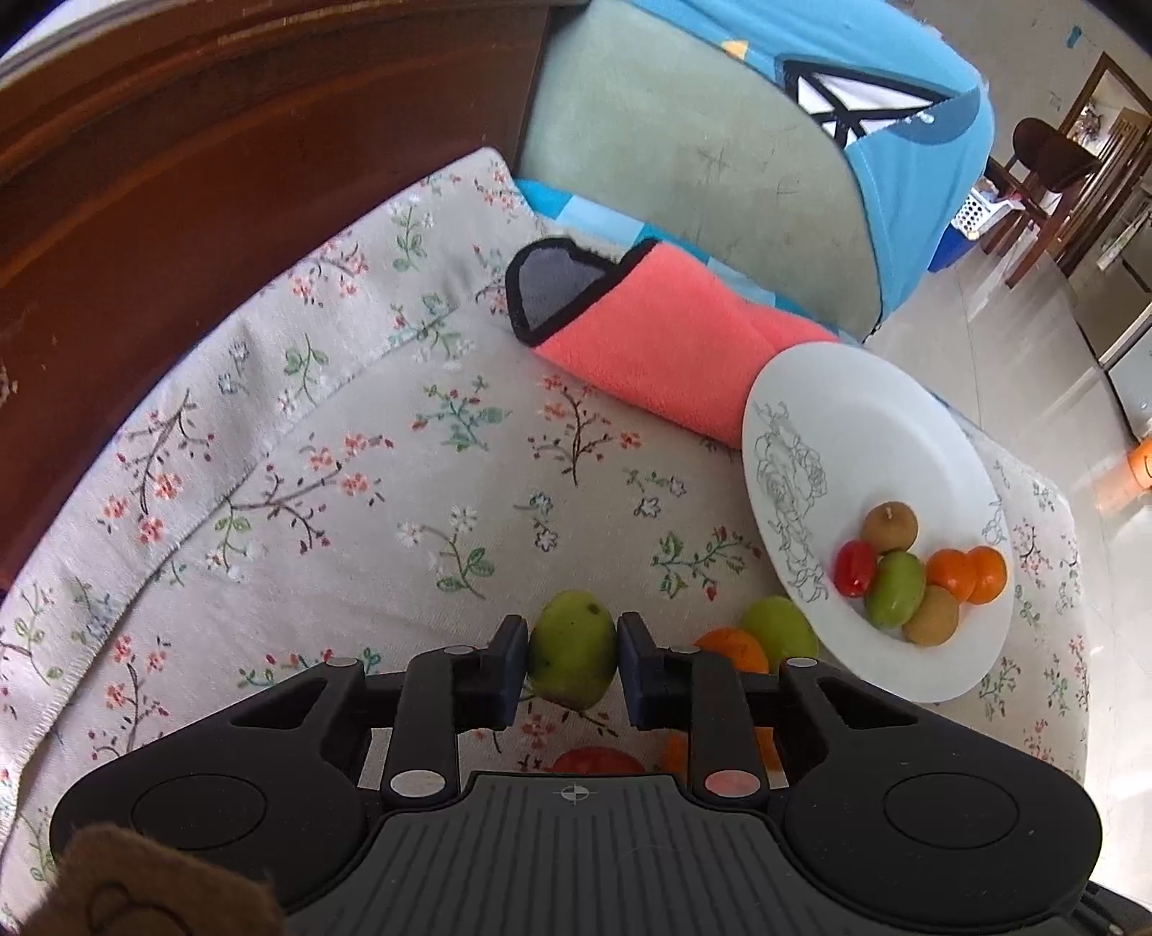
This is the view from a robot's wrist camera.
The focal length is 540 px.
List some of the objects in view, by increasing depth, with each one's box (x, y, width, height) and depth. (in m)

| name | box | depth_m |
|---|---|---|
| red fruit | [549, 746, 98, 29] | 0.154 |
| orange fruit | [696, 627, 74, 47] | 0.173 |
| brown round fruit | [903, 585, 57, 62] | 0.203 |
| red fruit | [833, 540, 45, 58] | 0.211 |
| orange fruit | [925, 549, 51, 53] | 0.216 |
| brown round fruit | [860, 501, 58, 53] | 0.217 |
| orange fruit | [968, 546, 39, 59] | 0.219 |
| coral red cloth | [508, 238, 329, 211] | 0.248 |
| white plate | [742, 343, 272, 360] | 0.263 |
| blue cloth | [516, 179, 343, 166] | 0.345 |
| white plastic basket | [951, 187, 69, 53] | 1.083 |

